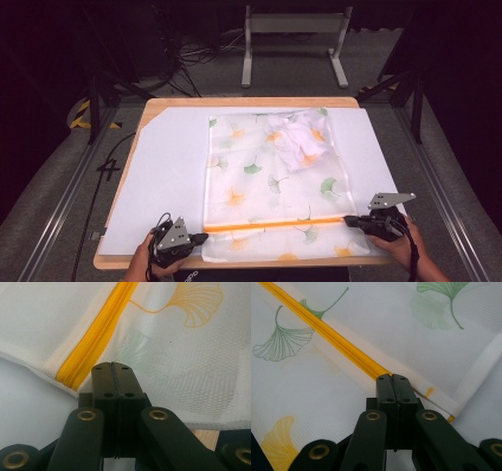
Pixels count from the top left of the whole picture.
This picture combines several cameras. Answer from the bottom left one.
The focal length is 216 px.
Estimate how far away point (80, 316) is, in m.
0.130
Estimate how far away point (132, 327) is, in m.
0.132
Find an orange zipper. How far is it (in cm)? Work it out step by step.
Position in the image: (99, 331)
Edges: (93, 320), (113, 333)
Apparent size = √((113 − 93)² + (333 − 320)²) = 24 px
Actual size ≈ 1.4 cm
Distance = focal length × actual size / apparent size = 216 × 1.4 / 24 = 12.6 cm
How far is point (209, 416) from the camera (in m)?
0.093
